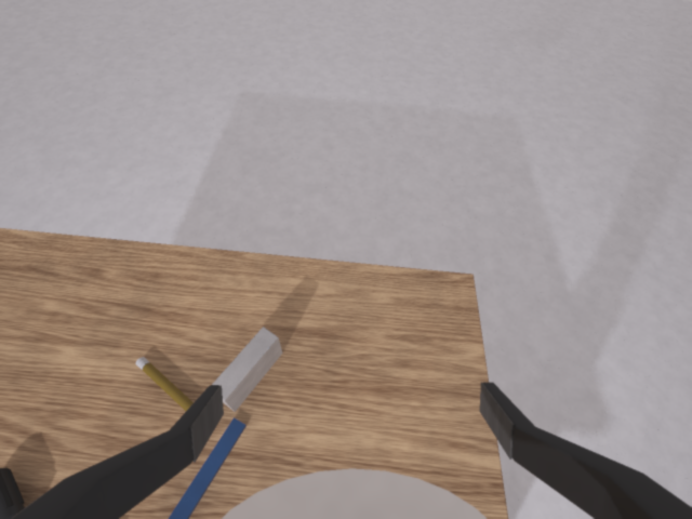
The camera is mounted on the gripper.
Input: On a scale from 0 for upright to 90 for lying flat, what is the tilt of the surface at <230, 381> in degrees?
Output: 89°
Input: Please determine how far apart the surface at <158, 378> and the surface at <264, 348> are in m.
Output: 0.116 m
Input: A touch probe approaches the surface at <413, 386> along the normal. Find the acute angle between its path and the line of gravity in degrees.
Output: 0°
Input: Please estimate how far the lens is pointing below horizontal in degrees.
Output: 55°
